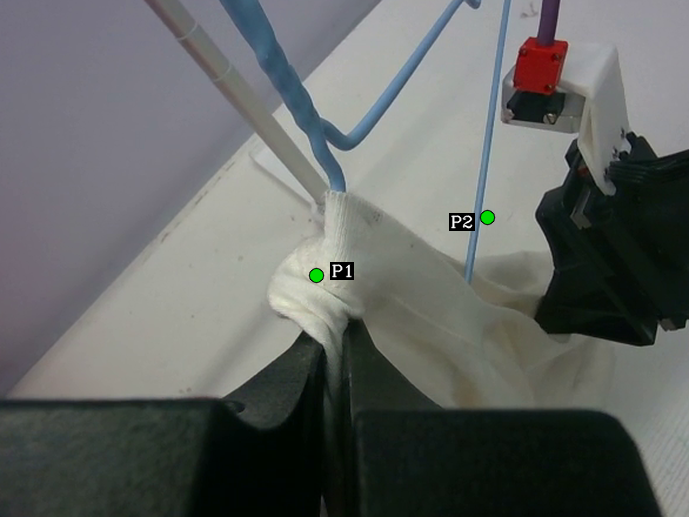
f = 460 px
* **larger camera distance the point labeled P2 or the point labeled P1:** The point labeled P2
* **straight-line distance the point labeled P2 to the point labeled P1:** 439 mm
